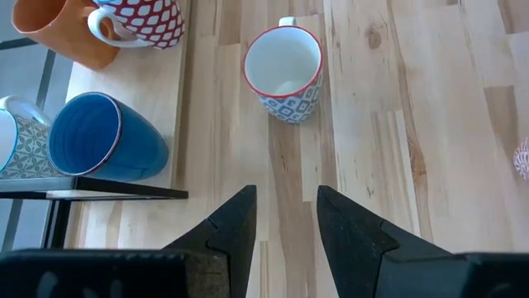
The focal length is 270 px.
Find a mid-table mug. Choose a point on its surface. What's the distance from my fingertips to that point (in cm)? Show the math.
Where the fingertips would meet: pixel (291, 198), depth ≈ 11.0 cm
Mid-table mug: pixel (285, 75), depth ≈ 36.0 cm
Ahead = object depth - fingertip depth = 36.0 - 11.0 = 25.0 cm
Right of the fingertips ≈ 1.6 cm
Down from the fingertips ≈ -12.1 cm
Straight-line distance = √(ahead² + right² + down²) = √(25.0² + 1.6² + (-12.1)²) = 27.8 cm
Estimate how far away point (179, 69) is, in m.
0.378
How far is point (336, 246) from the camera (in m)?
0.086
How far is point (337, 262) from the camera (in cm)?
8.6
